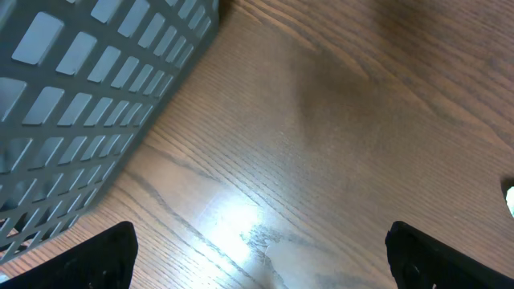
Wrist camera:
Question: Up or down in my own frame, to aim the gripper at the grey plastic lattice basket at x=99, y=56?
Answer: up

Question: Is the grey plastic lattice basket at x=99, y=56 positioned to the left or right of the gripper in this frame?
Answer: left

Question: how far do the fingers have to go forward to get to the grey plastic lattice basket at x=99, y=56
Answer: 9.9 cm

